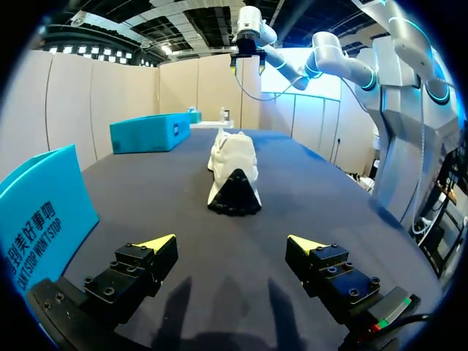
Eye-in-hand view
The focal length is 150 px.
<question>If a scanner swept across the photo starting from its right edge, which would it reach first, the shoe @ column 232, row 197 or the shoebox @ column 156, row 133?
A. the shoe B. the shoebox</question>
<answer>A</answer>
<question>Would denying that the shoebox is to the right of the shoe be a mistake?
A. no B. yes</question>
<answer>A</answer>
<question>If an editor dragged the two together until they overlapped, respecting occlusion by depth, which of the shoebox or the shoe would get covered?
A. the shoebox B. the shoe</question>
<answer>A</answer>
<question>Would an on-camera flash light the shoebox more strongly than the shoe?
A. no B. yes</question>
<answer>A</answer>
